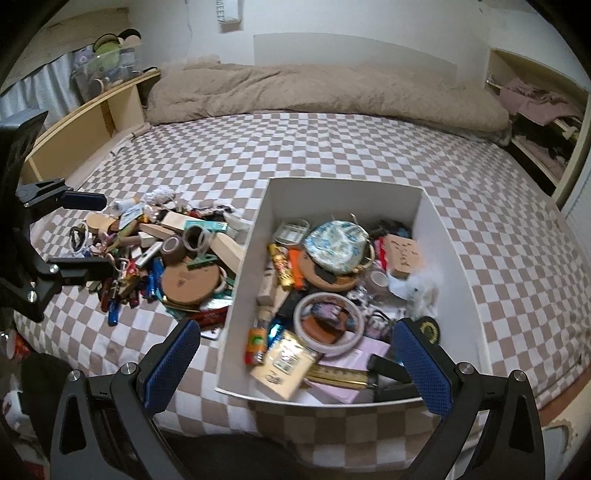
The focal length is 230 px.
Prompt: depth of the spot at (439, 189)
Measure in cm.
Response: 51.5cm

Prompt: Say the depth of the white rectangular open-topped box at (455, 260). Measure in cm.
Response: 24.2cm

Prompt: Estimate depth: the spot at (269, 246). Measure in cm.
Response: 36.3cm

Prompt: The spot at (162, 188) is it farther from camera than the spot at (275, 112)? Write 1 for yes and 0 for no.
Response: 0

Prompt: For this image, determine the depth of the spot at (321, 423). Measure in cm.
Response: 22.2cm

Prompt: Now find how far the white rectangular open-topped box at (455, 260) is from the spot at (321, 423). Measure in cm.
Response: 26.4cm

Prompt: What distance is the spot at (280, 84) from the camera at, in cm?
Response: 83.5cm

